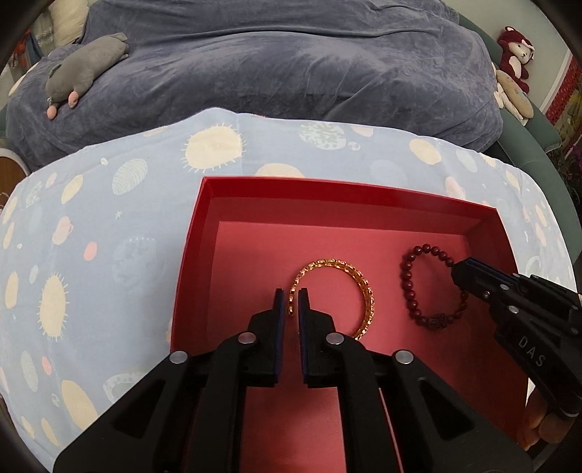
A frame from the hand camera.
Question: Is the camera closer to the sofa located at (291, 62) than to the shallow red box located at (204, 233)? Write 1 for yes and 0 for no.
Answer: 0

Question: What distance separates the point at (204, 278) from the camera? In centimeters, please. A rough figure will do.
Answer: Somewhere near 13 cm.

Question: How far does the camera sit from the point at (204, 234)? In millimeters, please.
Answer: Looks like 132 mm.

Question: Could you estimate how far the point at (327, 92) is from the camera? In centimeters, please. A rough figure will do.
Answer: I'd estimate 54 cm.

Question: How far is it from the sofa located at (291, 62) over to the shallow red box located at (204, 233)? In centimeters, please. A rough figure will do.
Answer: I get 60 cm.

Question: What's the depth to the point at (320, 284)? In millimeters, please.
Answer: Somewhere near 148 mm.

